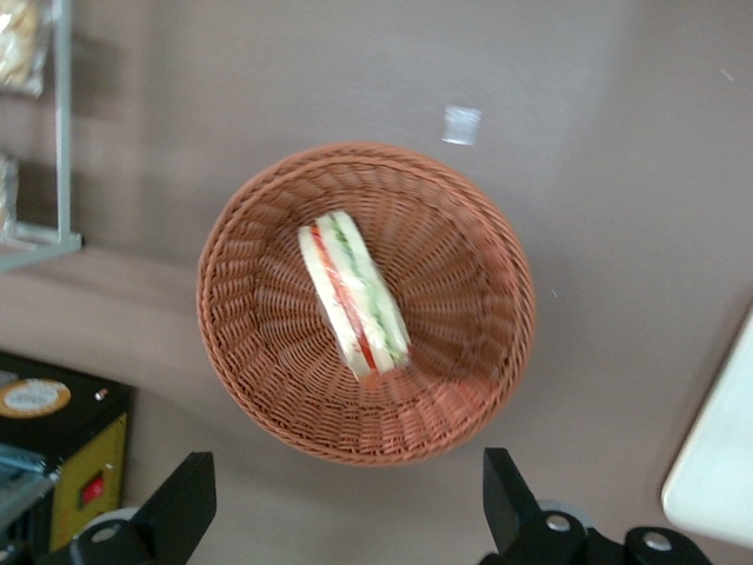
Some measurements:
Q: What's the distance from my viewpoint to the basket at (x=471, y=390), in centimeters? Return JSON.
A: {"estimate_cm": 42.5}
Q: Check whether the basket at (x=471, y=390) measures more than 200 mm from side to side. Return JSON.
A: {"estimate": true}
